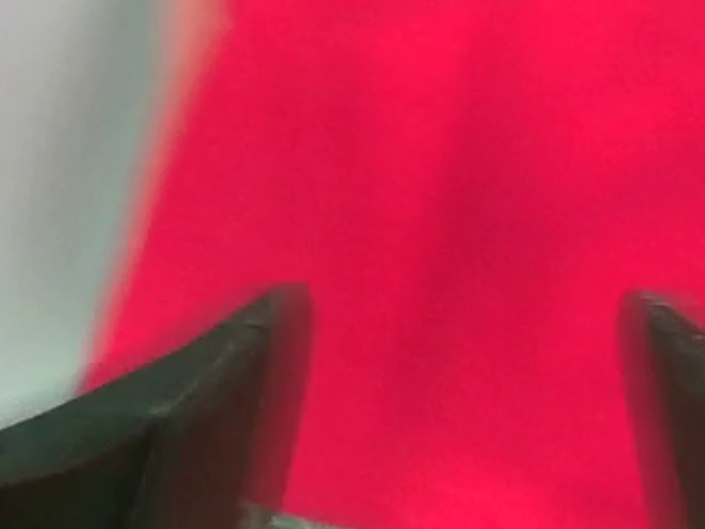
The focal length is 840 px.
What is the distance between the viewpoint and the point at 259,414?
4.67 inches

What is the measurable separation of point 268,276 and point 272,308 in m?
0.153

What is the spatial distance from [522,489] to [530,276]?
0.223 ft

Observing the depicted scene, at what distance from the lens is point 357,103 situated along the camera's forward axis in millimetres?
294

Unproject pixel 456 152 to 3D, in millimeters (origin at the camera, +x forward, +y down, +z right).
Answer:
(285, -39, 36)

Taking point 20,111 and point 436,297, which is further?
point 20,111

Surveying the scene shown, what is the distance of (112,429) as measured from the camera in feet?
0.289

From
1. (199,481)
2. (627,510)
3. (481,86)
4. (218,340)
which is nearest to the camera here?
(199,481)

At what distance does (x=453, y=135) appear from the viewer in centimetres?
28.6

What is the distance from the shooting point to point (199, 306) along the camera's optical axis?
0.289 m

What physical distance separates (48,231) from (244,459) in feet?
0.811

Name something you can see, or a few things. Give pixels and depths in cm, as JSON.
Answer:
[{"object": "crimson shirt", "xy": [513, 225], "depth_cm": 27.7}]

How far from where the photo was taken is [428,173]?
0.286 m

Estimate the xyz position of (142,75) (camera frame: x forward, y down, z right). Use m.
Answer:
(0.369, -0.082, -0.089)

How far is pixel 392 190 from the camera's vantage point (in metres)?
0.287

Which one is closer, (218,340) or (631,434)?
(218,340)

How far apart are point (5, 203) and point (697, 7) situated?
251 millimetres

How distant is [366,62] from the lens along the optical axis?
296 millimetres
